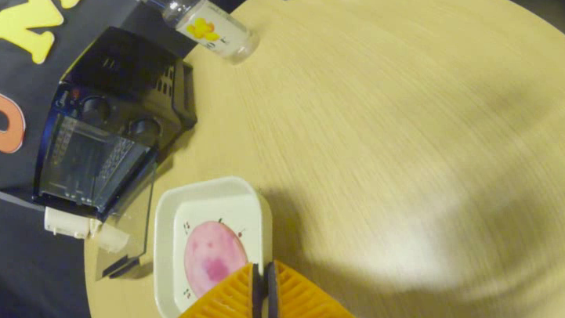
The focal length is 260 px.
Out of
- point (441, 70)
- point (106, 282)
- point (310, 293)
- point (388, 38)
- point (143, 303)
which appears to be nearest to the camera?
point (310, 293)

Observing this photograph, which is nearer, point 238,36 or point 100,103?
point 100,103

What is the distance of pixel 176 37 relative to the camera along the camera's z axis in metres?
0.53

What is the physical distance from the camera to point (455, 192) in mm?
118

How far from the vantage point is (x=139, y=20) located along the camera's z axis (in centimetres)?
44.9

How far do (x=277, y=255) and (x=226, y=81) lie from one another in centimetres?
25.5

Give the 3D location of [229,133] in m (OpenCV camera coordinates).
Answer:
(-0.058, -0.032, 0.267)

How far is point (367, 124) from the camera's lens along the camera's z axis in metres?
0.17

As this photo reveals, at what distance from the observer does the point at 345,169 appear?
0.555 ft

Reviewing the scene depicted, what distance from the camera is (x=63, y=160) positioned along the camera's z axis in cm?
35.7

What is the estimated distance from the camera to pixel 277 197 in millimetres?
197

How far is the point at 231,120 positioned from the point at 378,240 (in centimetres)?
20.8

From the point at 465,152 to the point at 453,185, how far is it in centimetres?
2.4

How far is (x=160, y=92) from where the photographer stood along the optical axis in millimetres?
292

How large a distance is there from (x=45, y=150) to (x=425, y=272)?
1.503 ft

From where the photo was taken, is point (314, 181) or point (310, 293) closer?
point (310, 293)

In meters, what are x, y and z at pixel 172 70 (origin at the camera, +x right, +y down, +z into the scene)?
(-0.179, -0.170, 0.364)

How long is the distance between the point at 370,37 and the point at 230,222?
21.7cm

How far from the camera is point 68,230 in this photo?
0.51 metres

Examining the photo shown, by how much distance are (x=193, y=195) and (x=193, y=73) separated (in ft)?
1.00

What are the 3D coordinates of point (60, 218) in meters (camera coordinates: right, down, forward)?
(-0.631, 0.187, 0.484)

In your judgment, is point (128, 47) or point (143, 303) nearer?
point (143, 303)

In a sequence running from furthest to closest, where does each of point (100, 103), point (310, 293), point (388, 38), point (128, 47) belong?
point (128, 47)
point (100, 103)
point (388, 38)
point (310, 293)
